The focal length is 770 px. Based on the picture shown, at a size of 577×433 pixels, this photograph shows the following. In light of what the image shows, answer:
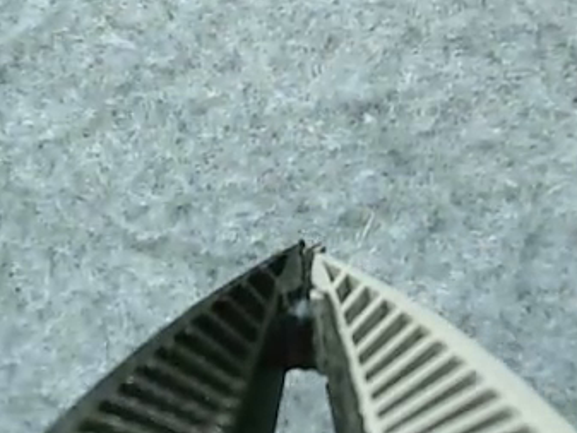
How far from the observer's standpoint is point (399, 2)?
5.59 inches

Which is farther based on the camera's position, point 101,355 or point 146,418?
point 101,355

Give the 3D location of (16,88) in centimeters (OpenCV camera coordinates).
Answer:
(-5.9, -2.8, 17.3)

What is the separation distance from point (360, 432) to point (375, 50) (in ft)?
0.248

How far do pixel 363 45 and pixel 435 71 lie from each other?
0.015 m

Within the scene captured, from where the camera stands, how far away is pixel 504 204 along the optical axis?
0.135m

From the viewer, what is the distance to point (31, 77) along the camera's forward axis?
0.171 metres

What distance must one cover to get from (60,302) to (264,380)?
0.243 ft

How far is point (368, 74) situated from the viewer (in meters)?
0.144

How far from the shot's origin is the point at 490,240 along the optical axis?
0.136 metres

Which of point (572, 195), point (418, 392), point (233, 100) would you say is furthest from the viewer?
point (233, 100)

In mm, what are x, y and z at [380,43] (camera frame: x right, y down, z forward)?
(17, -33, 143)

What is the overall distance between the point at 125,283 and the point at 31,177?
0.106ft

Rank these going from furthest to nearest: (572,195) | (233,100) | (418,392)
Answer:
(233,100), (572,195), (418,392)

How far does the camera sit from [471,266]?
5.40 inches

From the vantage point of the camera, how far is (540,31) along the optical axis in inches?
5.23

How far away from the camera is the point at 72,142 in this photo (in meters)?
0.167

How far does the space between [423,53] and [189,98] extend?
0.160ft

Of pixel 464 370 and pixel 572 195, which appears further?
pixel 572 195

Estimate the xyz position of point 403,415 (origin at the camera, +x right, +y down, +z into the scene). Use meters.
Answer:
(0.013, 0.023, 0.091)

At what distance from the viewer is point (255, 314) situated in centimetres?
11.5

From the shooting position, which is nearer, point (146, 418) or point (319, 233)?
point (146, 418)
